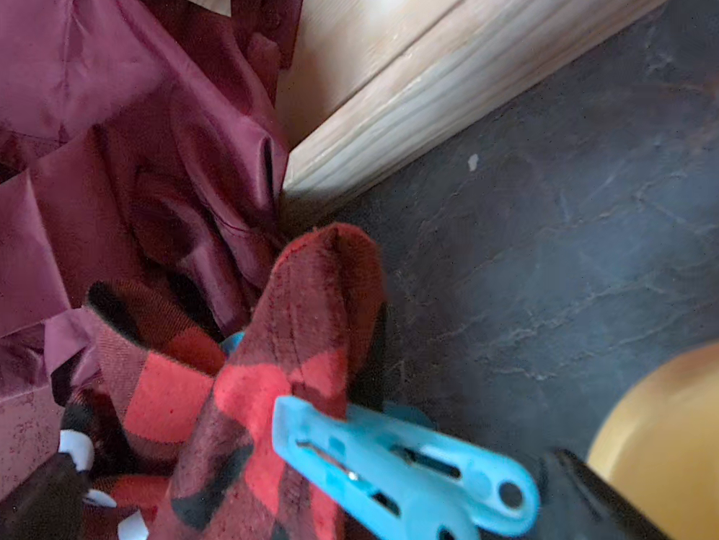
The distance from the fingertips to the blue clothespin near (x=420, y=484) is 2.2cm.
